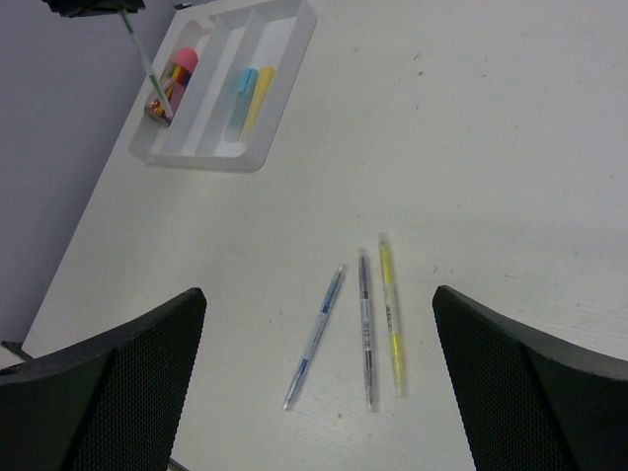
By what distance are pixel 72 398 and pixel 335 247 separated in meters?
0.35

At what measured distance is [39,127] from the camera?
26.26 inches

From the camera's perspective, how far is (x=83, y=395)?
2.94 inches

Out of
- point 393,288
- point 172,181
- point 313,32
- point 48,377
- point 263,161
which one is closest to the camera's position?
point 48,377

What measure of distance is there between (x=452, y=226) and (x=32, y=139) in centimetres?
69.3

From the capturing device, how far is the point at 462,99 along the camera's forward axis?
40.1 cm

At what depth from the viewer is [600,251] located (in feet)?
0.97

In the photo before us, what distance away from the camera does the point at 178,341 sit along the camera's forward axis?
0.402 ft

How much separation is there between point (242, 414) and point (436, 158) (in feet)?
1.09

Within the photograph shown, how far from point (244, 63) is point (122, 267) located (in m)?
0.36

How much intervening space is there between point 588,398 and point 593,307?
0.915ft

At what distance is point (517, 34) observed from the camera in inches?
15.59

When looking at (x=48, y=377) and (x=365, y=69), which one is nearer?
(x=48, y=377)

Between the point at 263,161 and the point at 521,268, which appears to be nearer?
the point at 521,268

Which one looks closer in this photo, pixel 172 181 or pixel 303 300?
pixel 303 300

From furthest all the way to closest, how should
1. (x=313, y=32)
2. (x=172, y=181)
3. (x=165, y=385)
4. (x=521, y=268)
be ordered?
(x=172, y=181) > (x=313, y=32) > (x=521, y=268) > (x=165, y=385)

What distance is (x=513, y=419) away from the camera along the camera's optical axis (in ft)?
0.28

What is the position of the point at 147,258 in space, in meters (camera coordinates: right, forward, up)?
(-0.241, 0.567, -0.033)

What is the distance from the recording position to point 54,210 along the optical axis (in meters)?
0.70

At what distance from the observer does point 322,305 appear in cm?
39.3

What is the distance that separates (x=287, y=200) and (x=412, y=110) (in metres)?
0.18

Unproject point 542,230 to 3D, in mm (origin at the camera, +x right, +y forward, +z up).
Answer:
(192, 320, 4)

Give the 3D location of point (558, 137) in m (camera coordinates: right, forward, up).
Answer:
(0.218, 0.340, 0.087)
